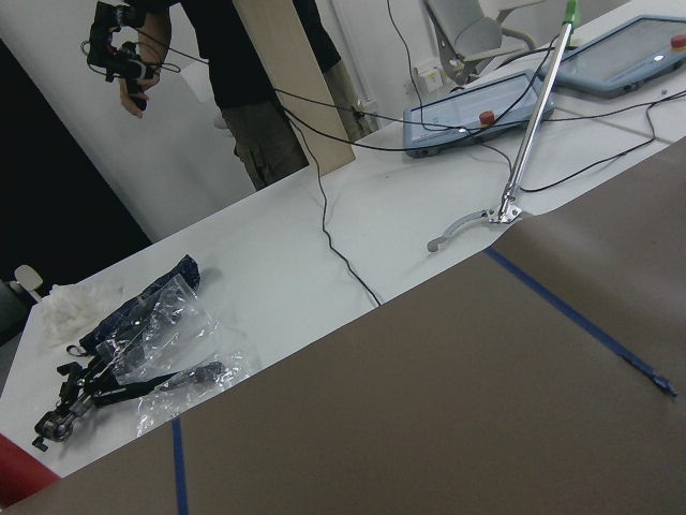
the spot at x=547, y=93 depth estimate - 921mm
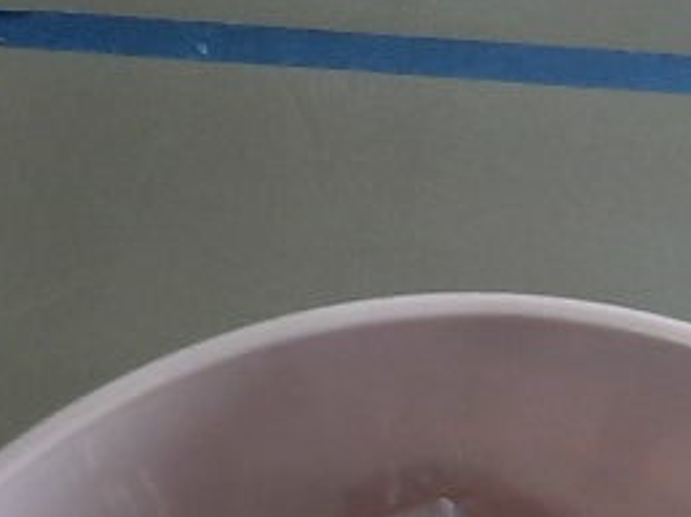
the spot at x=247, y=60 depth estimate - 292mm
